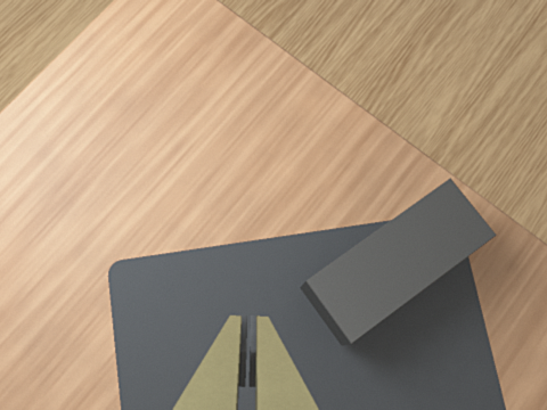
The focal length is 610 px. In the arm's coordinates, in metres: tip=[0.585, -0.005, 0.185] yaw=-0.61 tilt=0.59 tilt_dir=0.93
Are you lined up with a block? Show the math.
Block: at (397, 262)
Spot straight below the gripper: (240, 349)
Offset right in the image ≈ 0.086 m
Offset up in the image ≈ 0.049 m
Image right, in the arm's axes = (cos(yaw), sin(yaw)) = (cos(-0.61), sin(-0.61)) = (0.820, -0.573)
Image up, in the arm's axes = (-sin(yaw), cos(yaw)) = (0.573, 0.820)
Move = offset right × image right + offset up × image up = 0.086 × (0.820, -0.573) + 0.049 × (0.573, 0.820) = (0.099, -0.009) m
Goal = tip + move = (0.585, -0.005) + (0.099, -0.009) = (0.684, -0.014) m
Length of the move = √(0.099² + (-0.009)²) = 0.099 m
Lined up (within 0.02 m)? 0.099 ≥ 0.02, so no
